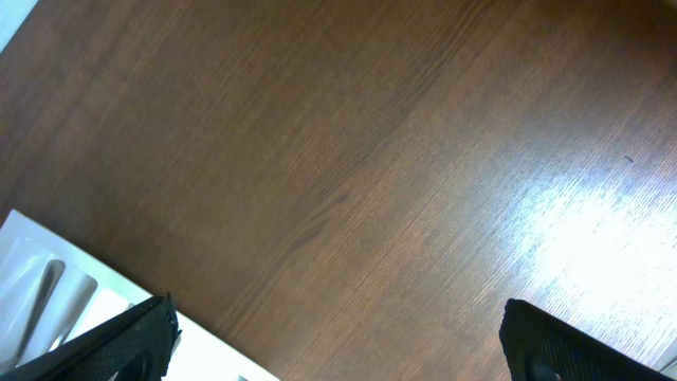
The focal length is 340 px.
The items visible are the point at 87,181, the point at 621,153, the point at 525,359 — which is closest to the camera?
the point at 525,359

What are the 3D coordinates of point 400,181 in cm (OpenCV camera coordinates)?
(7.1, -0.8, 37.8)

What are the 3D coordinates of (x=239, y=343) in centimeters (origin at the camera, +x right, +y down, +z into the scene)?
(-10.9, 17.5, 38.8)

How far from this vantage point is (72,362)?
0.060 metres

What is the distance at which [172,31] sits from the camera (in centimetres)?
38.6

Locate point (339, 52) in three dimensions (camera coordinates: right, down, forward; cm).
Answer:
(0.4, -15.1, 37.9)

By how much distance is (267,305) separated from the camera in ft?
1.266

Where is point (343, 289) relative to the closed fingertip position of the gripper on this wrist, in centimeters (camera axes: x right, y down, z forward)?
(0.9, 7.7, 28.8)

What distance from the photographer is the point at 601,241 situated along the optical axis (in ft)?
1.217

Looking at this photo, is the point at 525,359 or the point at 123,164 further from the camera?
the point at 123,164

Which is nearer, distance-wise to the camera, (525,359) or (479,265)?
(525,359)

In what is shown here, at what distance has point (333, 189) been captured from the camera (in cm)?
38.1

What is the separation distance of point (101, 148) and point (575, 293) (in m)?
0.557

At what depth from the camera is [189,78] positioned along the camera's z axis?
386mm

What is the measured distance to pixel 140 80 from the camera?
38.8 cm

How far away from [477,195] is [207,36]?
0.349 metres

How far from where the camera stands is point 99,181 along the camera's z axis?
0.391m

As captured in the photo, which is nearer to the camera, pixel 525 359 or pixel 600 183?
pixel 525 359

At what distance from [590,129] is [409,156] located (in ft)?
0.649

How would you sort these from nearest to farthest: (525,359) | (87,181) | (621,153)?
(525,359), (621,153), (87,181)

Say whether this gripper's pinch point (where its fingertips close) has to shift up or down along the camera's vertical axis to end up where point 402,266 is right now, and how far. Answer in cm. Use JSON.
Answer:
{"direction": "down", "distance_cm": 5.0}

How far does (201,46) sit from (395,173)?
260mm

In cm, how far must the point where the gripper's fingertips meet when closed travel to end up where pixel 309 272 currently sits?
29.6

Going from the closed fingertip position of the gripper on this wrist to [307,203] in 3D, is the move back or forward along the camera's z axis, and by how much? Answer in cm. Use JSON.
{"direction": "forward", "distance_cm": 28.8}

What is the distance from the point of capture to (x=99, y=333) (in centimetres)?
6.9

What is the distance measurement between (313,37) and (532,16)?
240mm

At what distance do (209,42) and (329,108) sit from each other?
155 mm
